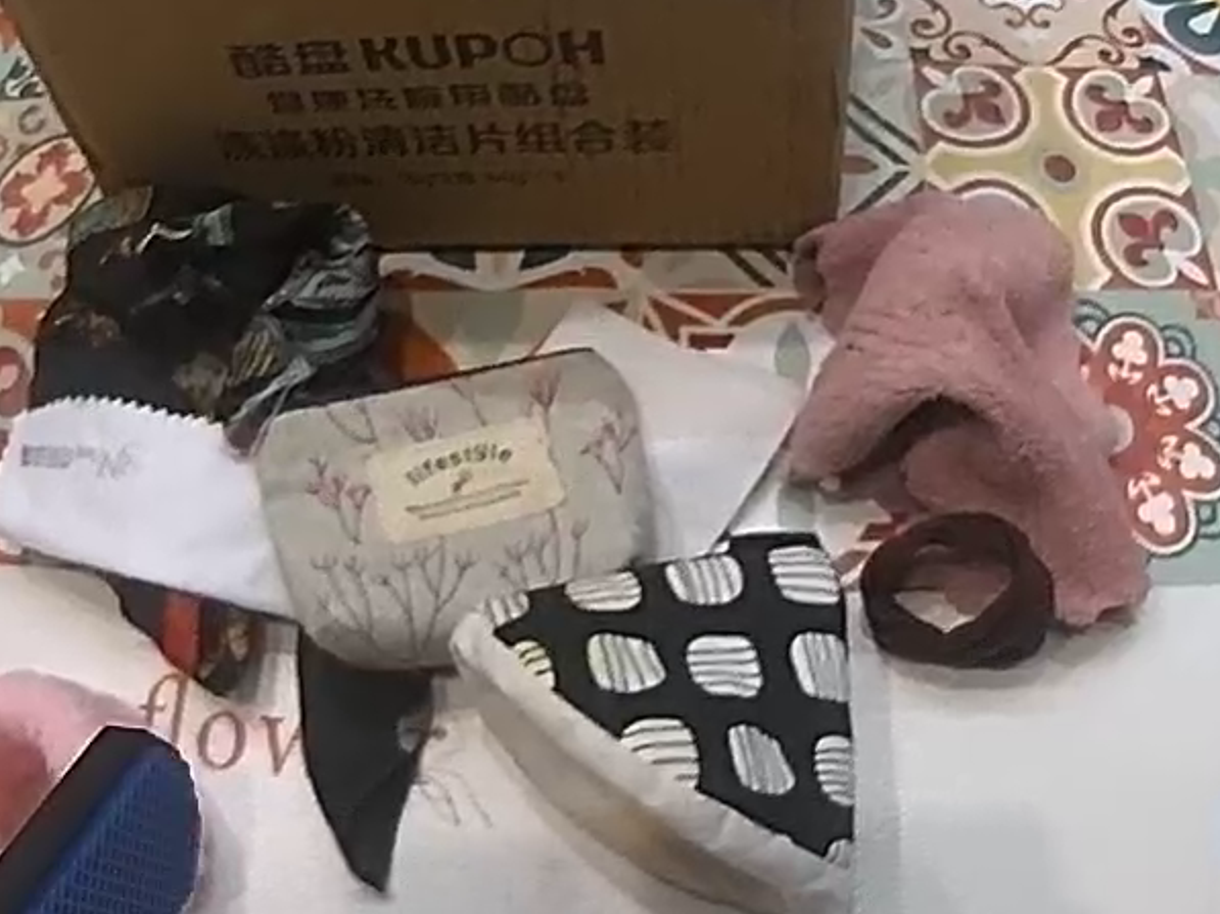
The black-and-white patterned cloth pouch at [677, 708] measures 75 millimeters across.
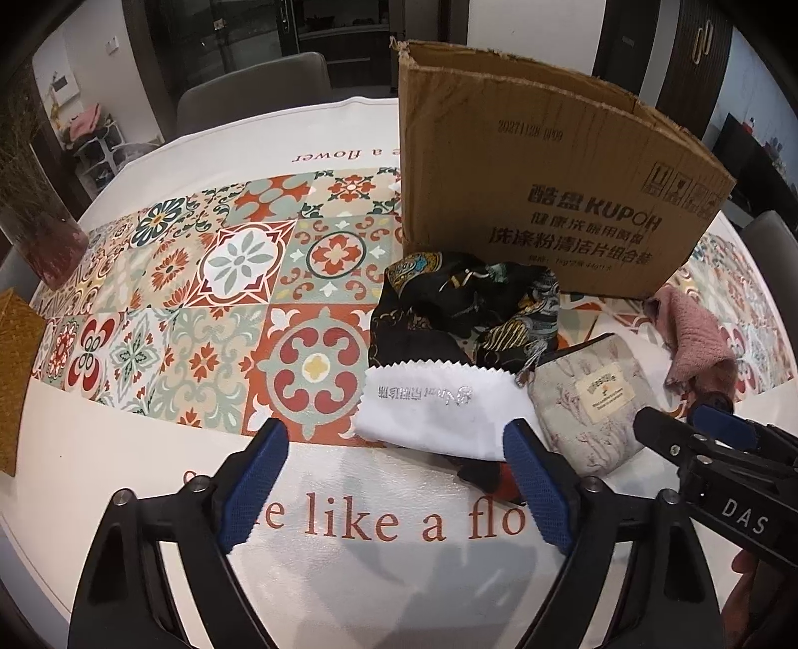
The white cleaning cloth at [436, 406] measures 47 millimeters across.
